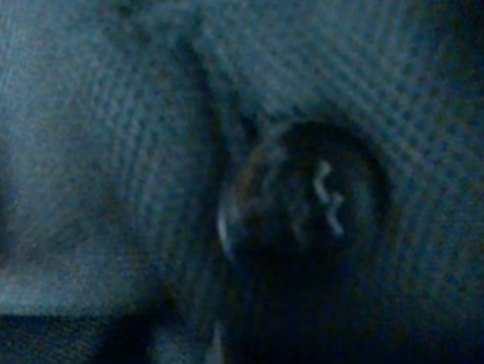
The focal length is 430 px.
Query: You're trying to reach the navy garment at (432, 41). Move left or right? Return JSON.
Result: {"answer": "right"}
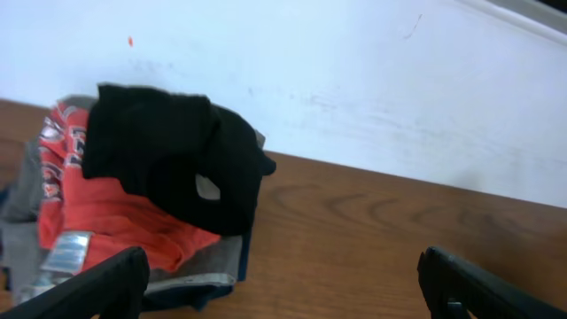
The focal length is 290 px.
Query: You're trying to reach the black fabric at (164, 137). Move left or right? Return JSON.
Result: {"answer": "left"}
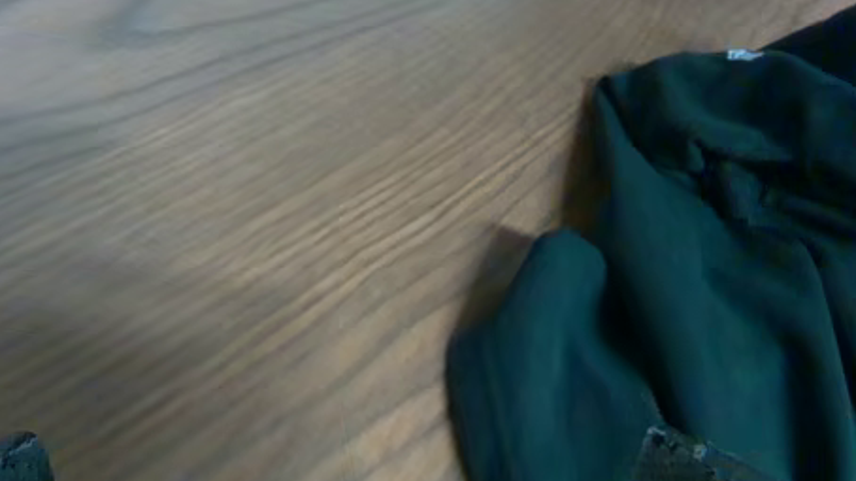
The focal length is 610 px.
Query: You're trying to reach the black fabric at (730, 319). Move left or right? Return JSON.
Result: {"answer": "right"}
